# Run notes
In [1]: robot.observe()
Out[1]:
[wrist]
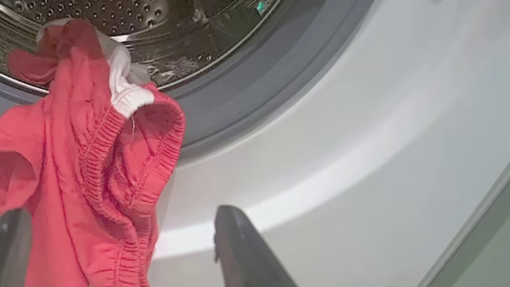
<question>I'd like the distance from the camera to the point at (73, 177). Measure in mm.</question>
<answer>285 mm</answer>
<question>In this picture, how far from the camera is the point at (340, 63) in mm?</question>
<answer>315 mm</answer>
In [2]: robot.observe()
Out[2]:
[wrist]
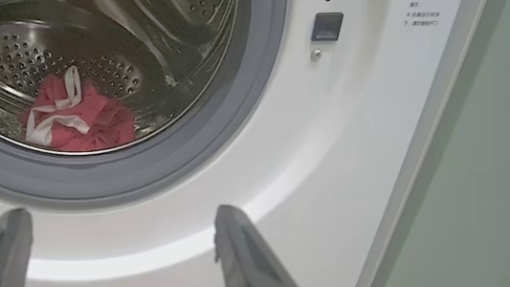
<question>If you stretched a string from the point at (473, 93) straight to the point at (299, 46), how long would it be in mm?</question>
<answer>167 mm</answer>
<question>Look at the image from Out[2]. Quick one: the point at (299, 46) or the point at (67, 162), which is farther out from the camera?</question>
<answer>the point at (67, 162)</answer>
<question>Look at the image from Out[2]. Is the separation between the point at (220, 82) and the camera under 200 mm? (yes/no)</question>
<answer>no</answer>
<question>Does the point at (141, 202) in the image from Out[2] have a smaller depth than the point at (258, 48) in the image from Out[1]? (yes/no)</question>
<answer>no</answer>
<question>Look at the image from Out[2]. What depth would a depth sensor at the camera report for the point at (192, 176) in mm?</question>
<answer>446 mm</answer>
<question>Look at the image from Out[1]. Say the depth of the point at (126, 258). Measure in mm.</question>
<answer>299 mm</answer>
